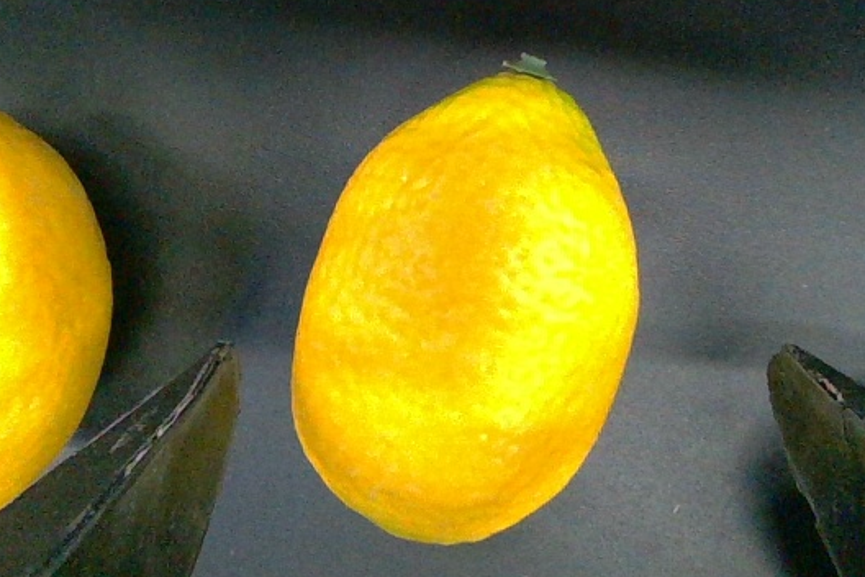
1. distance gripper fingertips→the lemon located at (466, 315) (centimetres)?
about 1.3 cm
